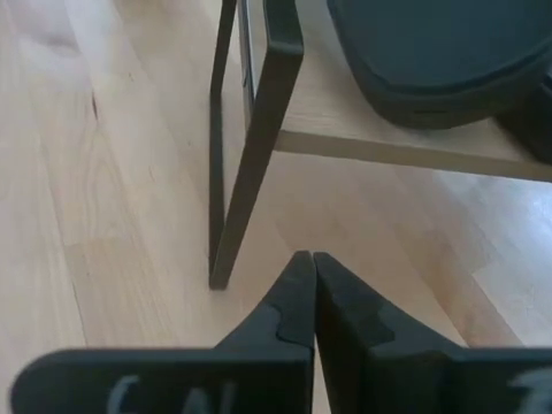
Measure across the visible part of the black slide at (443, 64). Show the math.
Physical span ~ 6.9 cm
Endpoints: (350, 64), (550, 64)
Span in the image = 550 - 350 = 200 px
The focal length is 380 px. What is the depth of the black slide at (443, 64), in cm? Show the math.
Distance = focal length * physical span / span in the image = 380 * 6.9 / 200 = 13.1 cm
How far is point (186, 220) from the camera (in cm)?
27.3
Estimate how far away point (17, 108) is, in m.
0.290
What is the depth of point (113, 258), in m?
0.242
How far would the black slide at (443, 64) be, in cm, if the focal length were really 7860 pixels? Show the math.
Distance = focal length * physical span / span in the image = 7860 * 6.9 / 200 = 271.2 cm
